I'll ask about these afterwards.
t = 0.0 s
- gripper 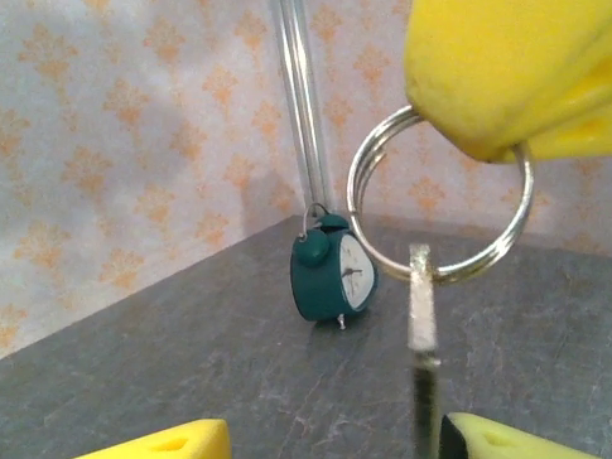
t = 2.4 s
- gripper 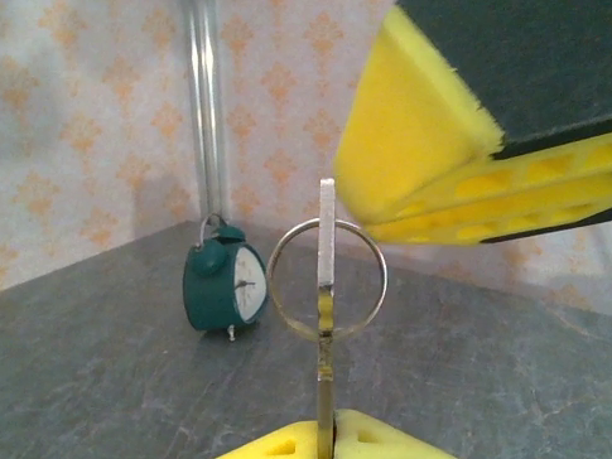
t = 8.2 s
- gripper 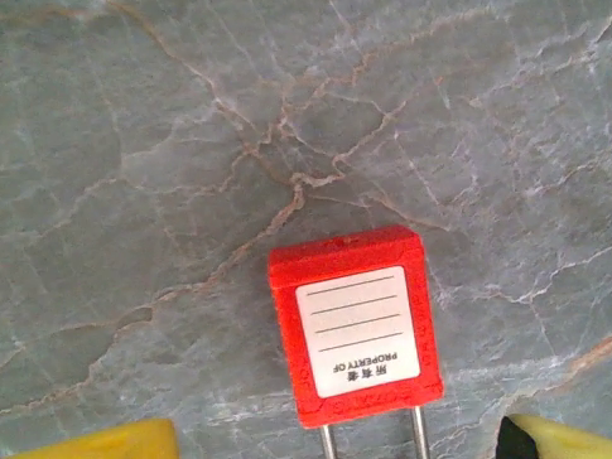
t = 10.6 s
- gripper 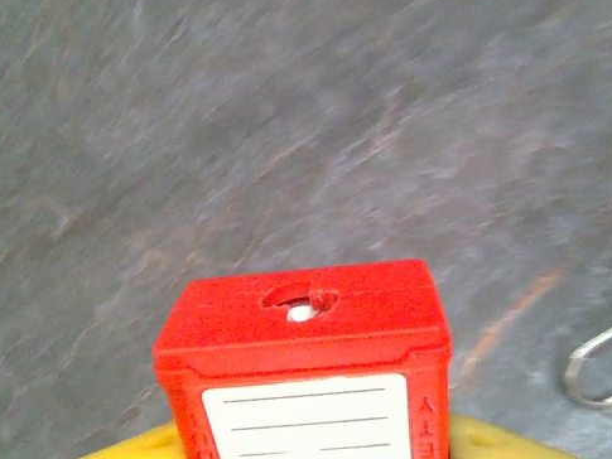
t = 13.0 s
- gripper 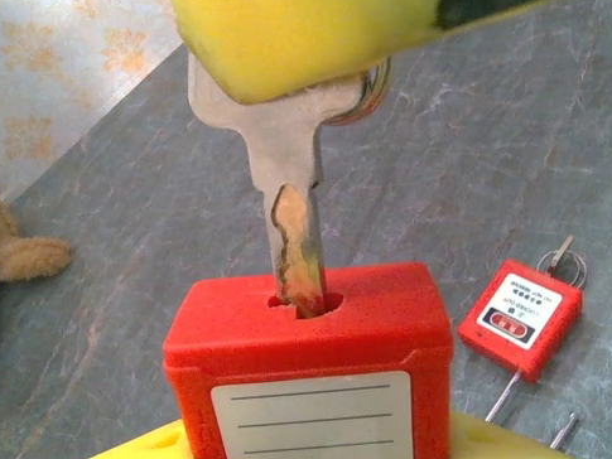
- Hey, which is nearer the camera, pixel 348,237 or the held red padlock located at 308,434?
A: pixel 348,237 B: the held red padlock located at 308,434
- B
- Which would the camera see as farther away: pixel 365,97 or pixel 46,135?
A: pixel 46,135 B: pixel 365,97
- A
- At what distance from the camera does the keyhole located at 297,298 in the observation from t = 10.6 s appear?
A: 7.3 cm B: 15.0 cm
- A
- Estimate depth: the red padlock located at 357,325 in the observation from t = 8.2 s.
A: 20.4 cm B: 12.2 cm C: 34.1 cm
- B
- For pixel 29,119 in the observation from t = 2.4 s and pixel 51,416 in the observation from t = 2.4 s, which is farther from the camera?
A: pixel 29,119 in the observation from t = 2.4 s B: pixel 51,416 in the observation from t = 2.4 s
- A
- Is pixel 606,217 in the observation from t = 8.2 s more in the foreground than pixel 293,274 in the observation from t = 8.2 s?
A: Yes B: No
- B
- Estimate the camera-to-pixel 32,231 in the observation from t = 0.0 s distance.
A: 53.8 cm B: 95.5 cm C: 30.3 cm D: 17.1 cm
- A
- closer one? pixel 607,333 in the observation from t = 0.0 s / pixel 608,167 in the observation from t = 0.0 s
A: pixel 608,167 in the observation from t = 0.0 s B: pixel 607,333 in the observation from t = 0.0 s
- B
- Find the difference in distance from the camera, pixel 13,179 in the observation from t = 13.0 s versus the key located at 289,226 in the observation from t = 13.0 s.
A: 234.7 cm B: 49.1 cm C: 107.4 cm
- B
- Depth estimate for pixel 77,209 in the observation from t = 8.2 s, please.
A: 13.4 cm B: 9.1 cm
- A
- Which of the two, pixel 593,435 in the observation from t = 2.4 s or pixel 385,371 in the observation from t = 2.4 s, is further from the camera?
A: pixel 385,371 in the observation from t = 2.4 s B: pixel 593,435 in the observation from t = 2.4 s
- A
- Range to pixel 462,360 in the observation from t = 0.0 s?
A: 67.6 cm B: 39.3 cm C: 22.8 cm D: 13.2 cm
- B
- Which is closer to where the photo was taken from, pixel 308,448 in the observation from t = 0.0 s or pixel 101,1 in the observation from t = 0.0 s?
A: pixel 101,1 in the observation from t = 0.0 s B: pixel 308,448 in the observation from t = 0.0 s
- B
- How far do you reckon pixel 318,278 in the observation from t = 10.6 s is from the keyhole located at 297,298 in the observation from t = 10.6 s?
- 0.4 cm
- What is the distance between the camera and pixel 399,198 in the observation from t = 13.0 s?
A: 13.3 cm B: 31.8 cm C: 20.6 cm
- B
